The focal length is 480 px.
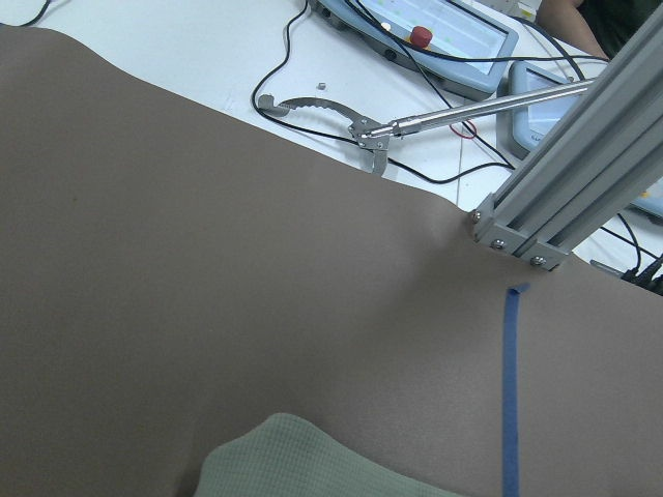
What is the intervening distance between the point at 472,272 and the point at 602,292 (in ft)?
0.376

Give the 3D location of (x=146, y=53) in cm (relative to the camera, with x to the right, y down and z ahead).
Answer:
(-20.2, -21.6, 52.5)

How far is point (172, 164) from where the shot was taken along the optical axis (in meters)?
0.303

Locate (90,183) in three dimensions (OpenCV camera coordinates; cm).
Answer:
(-13.8, -3.9, 27.6)

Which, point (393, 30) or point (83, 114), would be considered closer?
point (83, 114)

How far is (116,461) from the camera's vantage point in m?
0.202

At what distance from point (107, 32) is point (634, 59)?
509 mm

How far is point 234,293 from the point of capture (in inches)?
10.45

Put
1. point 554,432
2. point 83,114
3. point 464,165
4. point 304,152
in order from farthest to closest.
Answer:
1. point 464,165
2. point 304,152
3. point 83,114
4. point 554,432

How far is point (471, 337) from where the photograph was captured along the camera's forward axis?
30.0 centimetres

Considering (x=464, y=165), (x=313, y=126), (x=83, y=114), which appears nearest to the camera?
(x=83, y=114)

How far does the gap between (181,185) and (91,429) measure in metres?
0.148

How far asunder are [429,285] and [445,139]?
1.122ft

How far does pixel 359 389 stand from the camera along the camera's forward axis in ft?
0.841

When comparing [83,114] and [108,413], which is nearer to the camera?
[108,413]

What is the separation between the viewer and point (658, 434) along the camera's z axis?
0.305 metres

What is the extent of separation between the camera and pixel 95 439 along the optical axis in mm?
204

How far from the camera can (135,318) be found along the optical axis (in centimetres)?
23.9

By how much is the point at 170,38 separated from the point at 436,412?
0.502 metres

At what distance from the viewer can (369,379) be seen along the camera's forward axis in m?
0.262

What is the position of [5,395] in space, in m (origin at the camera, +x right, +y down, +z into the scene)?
(-0.138, 0.061, 0.203)

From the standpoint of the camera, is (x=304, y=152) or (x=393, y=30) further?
(x=393, y=30)

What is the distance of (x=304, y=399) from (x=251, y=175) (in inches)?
5.96
